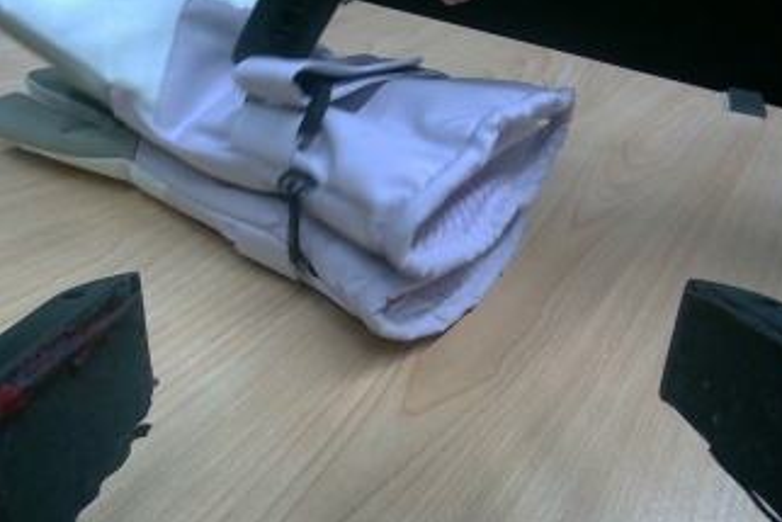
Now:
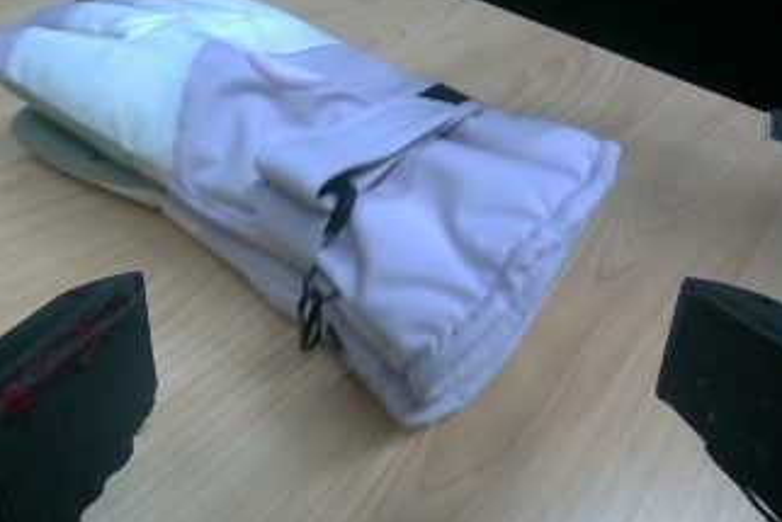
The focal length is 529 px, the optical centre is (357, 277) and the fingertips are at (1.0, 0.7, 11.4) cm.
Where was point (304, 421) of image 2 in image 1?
[278, 357]
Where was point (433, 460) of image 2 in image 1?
[414, 385]
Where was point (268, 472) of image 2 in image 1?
[238, 404]
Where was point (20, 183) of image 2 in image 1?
out of view
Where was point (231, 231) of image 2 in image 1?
[203, 166]
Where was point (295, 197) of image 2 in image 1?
[271, 103]
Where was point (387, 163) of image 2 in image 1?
[358, 83]
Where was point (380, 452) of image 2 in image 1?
[359, 379]
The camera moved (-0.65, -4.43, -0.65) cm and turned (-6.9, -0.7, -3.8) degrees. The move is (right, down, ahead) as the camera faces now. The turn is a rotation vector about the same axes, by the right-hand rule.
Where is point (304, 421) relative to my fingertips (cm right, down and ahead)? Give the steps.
Match in image 1: (278, 357)
Lens distortion: small
With the camera's turn undone = (278, 357) rotated by (6.9, 0.7, 3.8) degrees = (282, 288)
Disparity in y = 288 - 421 = -133 px
Pixels from centre = 288 - 277 = 11 px
Depth = (focal length × move down - pixels from centre × move ahead) / disparity = (529 × (-4.43) - 11 × (-0.65)) / (-133) = (-2343.47 - (-7.15)) / (-133) = -2336.32 / (-133) = 17.6 cm
Right of the camera = (x - centre x) × depth / focal length = (304 - 357) × 17.6 / 529 = -1.8 cm
Down from the camera = (y - centre y) × depth / focal length = (421 - 277) × 17.6 / 529 = 4.8 cm
Offset = (right, down, depth) - fingertips = (-1.8, 4.8, 17.6) - (1.0, 0.7, 11.4) = (-2.8, 4.1, 6.2) cm
Would closing now pinch that exact spot? no
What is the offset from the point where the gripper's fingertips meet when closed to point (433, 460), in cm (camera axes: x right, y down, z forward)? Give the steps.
Match in image 1: (414, 385)
Lens distortion: small
With the camera's turn undone = (414, 385) rotated by (6.9, 0.7, 3.8) degrees = (414, 324)
Disparity in y = 324 - 460 = -136 px
Pixels from centre = 324 - 277 = 47 px
Depth = (focal length × move down - pixels from centre × move ahead) / disparity = (529 × (-4.43) - 47 × (-0.65)) / (-136) = (-2343.47 - (-30.55)) / (-136) = -2312.92 / (-136) = 17.0 cm
Right of the camera = (x - centre x) × depth / focal length = (433 - 357) × 17.0 / 529 = 2.4 cm
Down from the camera = (y - centre y) × depth / focal length = (460 - 277) × 17.0 / 529 = 5.9 cm
Offset = (right, down, depth) - fingertips = (2.4, 5.9, 17.0) - (1.0, 0.7, 11.4) = (1.4, 5.2, 5.6) cm
Would closing now pinch that exact spot? no
